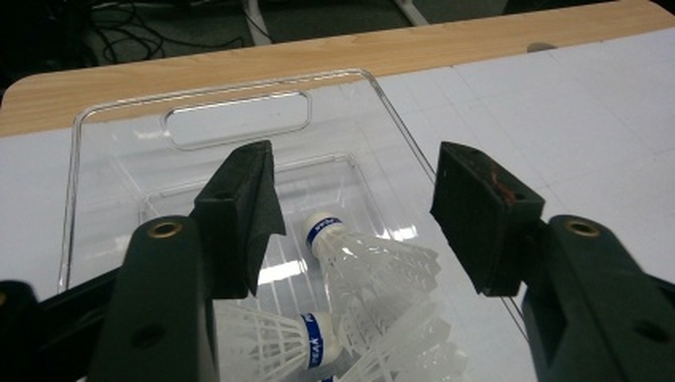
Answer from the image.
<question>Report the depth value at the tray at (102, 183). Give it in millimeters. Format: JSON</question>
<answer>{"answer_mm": 233}</answer>
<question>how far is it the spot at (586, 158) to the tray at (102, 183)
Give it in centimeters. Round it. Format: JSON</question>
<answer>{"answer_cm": 37}</answer>
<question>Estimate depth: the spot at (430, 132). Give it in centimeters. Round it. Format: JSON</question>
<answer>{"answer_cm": 29}</answer>
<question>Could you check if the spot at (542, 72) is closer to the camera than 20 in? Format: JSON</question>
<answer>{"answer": true}</answer>
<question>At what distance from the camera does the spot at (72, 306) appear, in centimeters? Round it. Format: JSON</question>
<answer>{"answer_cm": 7}</answer>
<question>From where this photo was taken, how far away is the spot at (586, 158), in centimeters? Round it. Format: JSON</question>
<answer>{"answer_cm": 29}</answer>
